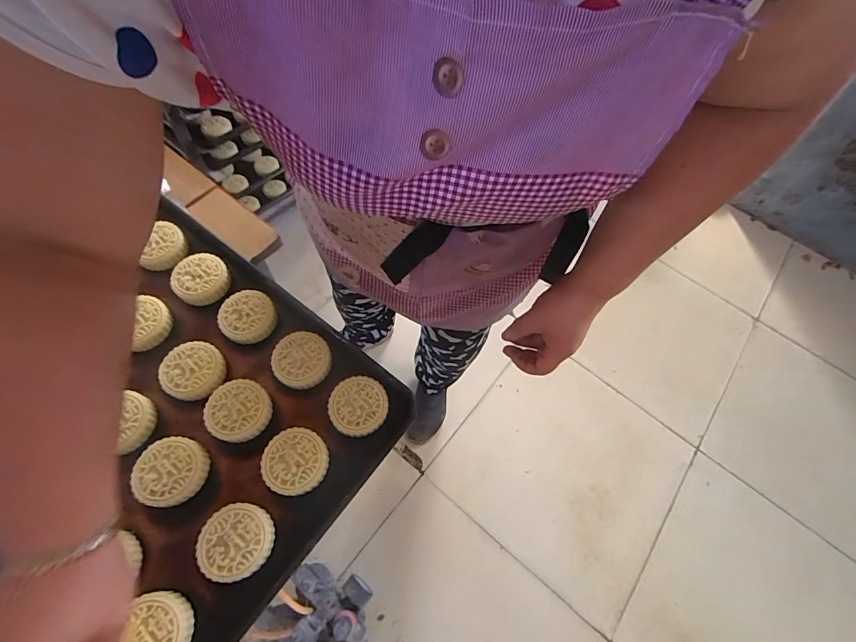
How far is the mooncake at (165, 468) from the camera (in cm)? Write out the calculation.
Opposite edges: (131, 472), (209, 472)
True size ≈ 8.7 cm
Size in pixels = 209 − 131 = 78 px
Focal length ≈ 400 px
Distance = focal length × true size / size in pixels = 400 × 8.7 / 78 = 44.6 cm
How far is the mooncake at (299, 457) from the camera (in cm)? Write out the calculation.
Opposite edges: (260, 461), (329, 461)
True size ≈ 8.0 cm
Size in pixels = 329 − 260 = 69 px
Distance = focal length × true size / size in pixels = 400 × 8.0 / 69 = 46.4 cm
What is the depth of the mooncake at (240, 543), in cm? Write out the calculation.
Opposite edges: (235, 503), (235, 582)
True size ≈ 8.3 cm
Size in pixels = 582 − 503 = 79 px
Distance = focal length × true size / size in pixels = 400 × 8.3 / 79 = 42.0 cm
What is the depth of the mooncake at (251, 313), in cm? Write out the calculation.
Opposite edges: (216, 317), (277, 317)
True size ≈ 8.1 cm
Size in pixels = 277 − 216 = 61 px
Distance = focal length × true size / size in pixels = 400 × 8.1 / 61 = 53.1 cm
